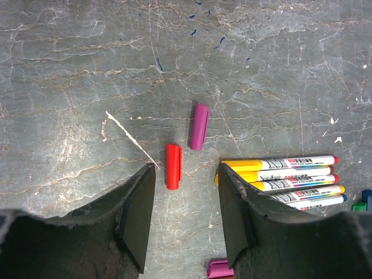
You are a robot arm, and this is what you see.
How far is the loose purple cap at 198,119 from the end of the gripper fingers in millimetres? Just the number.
66

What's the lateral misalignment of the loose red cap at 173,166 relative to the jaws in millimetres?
12 left

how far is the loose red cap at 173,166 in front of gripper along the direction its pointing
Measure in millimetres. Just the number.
29

